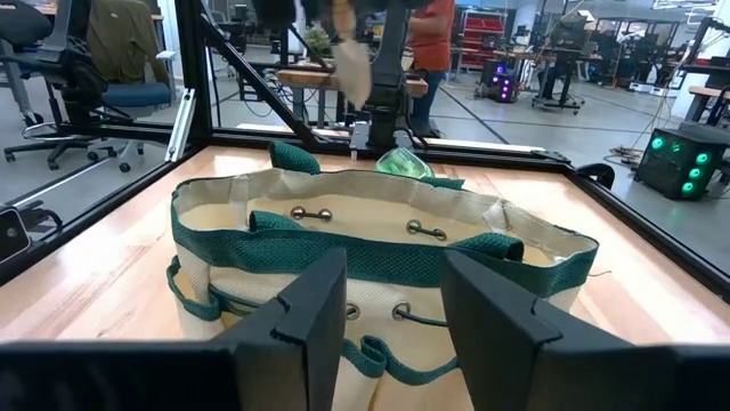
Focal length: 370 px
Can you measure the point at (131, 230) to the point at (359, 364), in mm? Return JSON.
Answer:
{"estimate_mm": 383}
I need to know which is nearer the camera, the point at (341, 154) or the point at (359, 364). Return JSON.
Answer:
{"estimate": "point at (359, 364)"}
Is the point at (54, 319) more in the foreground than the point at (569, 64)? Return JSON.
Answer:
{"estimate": true}
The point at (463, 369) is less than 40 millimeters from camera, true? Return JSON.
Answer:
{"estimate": false}
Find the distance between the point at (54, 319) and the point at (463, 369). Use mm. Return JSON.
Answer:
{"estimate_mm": 353}
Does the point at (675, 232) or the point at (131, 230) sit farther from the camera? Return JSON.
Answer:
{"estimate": "point at (675, 232)"}
